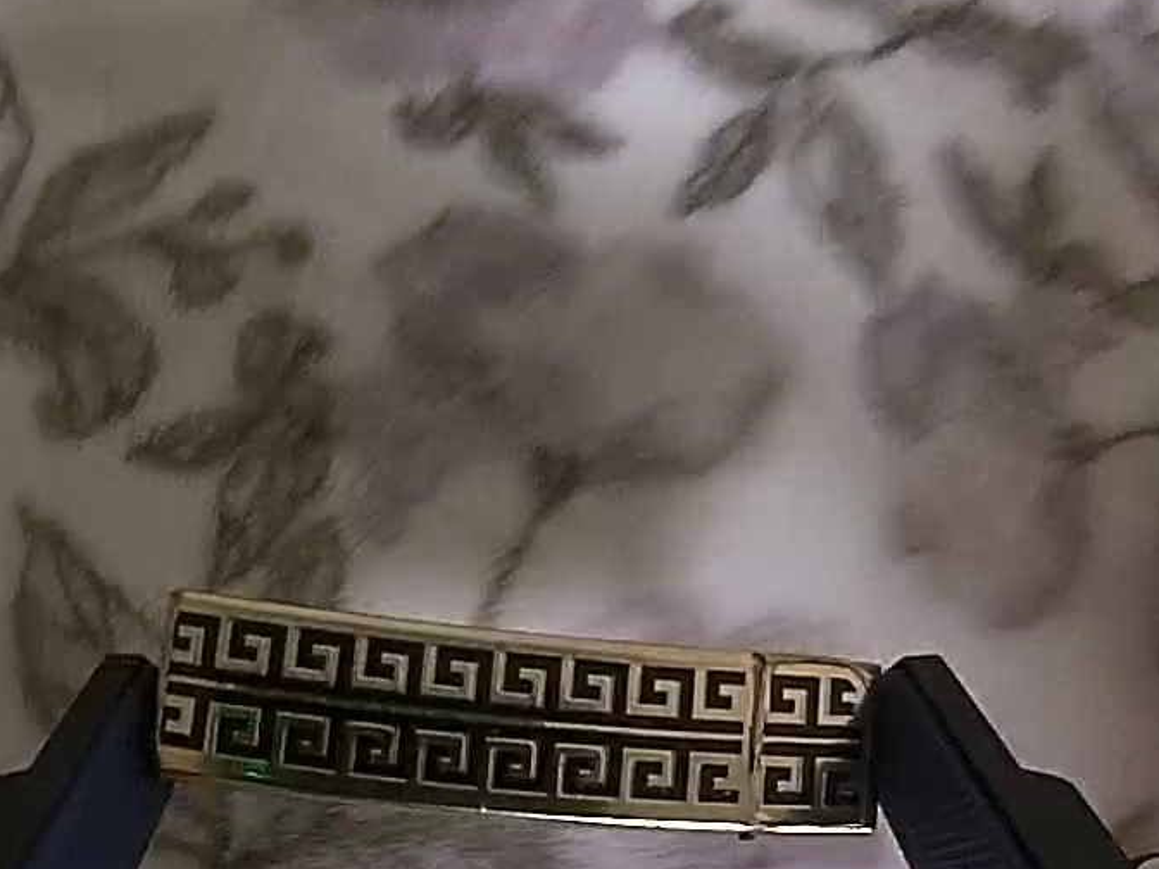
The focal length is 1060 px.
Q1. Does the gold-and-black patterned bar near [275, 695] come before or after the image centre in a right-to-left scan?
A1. after

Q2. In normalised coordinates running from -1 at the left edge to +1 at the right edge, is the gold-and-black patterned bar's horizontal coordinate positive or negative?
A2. negative

